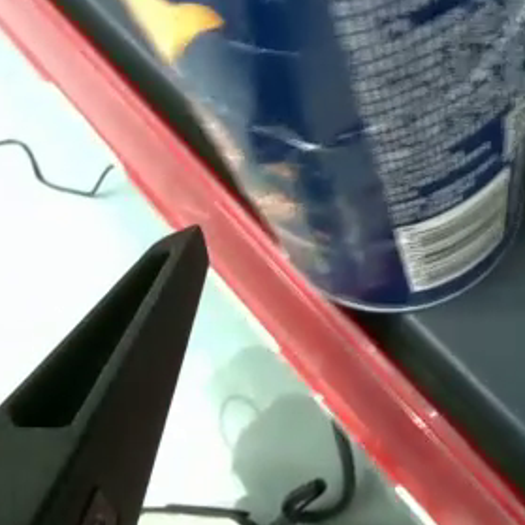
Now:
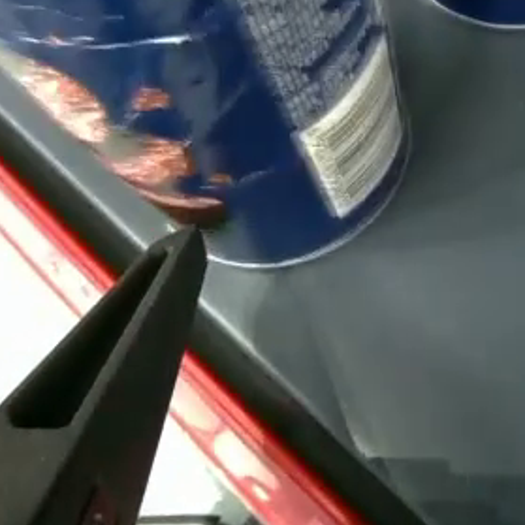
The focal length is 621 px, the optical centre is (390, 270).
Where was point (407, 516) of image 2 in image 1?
out of view
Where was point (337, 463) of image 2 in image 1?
out of view
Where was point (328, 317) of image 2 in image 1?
out of view
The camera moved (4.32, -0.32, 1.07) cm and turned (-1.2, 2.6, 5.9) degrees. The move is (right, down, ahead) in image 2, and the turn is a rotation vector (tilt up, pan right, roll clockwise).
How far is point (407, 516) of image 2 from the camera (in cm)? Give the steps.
In image 1: out of view, so can't triangulate
Estimated depth ≈ 12.7 cm
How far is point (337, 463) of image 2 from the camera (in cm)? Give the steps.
In image 1: out of view, so can't triangulate
Estimated depth ≈ 13.4 cm
